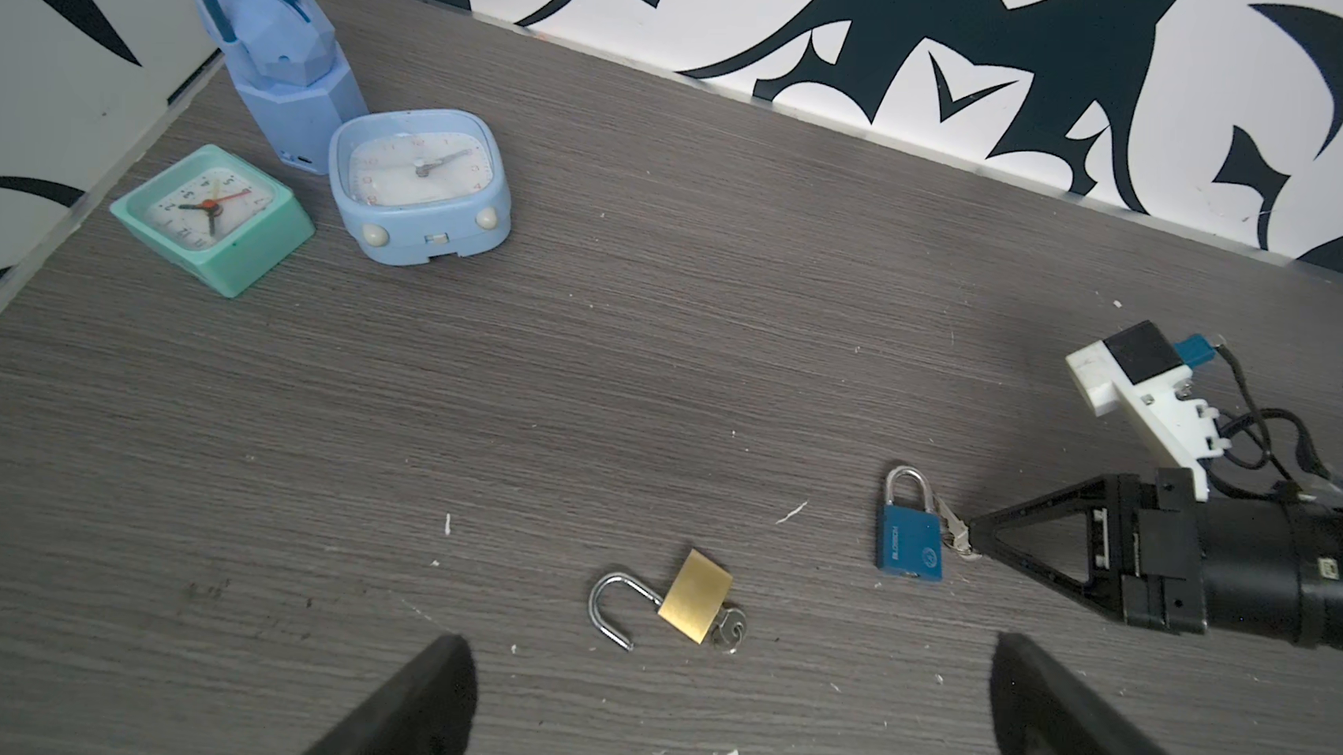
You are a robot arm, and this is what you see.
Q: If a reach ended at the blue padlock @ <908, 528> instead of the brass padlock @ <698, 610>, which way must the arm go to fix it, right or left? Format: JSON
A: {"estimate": "left"}
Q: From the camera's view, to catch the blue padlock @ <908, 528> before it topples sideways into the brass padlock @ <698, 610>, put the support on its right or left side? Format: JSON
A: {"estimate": "left"}
